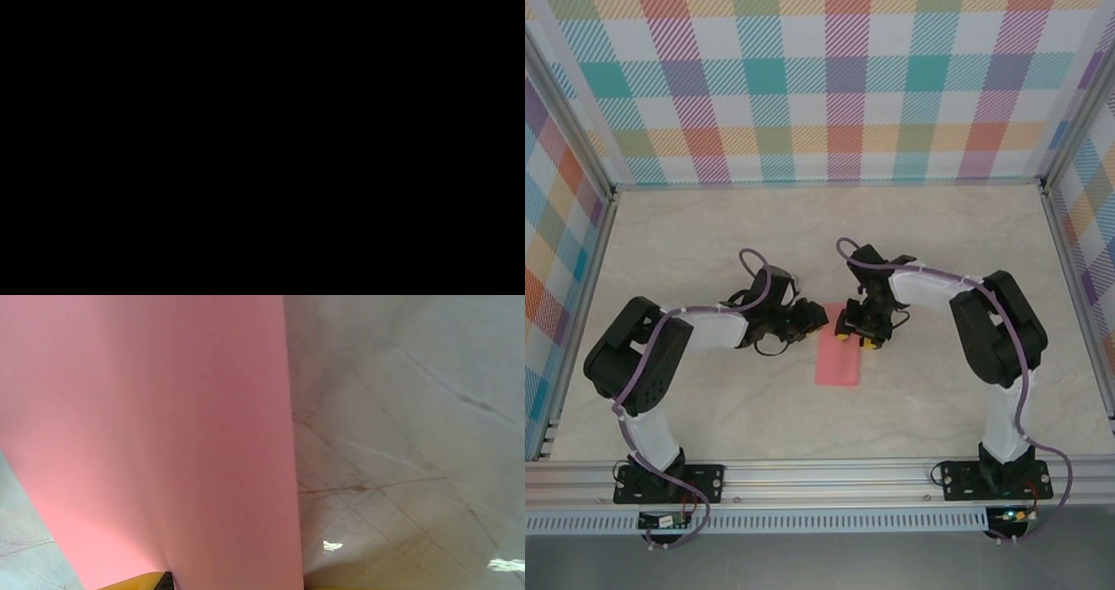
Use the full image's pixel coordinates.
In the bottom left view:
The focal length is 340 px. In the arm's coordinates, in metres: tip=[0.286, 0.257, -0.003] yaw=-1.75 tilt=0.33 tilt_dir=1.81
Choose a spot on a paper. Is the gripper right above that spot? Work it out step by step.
Paper: pixel (143, 406)
Where the gripper would land: (247, 589)
Gap right in the picture: about -0.021 m
Gap up in the picture: about 0.052 m
Picture right, in the arm's axes = (cos(yaw), sin(yaw)) = (cos(-1.75), sin(-1.75)) = (-0.178, -0.984)
Picture up, in the arm's axes = (-sin(yaw), cos(yaw)) = (0.984, -0.178)
Move = gap right * picture right + gap up * picture up = -0.021 * (-0.178, -0.984) + 0.052 * (0.984, -0.178) = (0.055, 0.011) m
Goal = tip + move = (0.286, 0.257) + (0.055, 0.011) = (0.341, 0.268) m
Distance to move = sqrt(0.055^2 + 0.011^2) = 0.056 m
Lined up (within 0.02 m)? 0.056 >= 0.02, so no
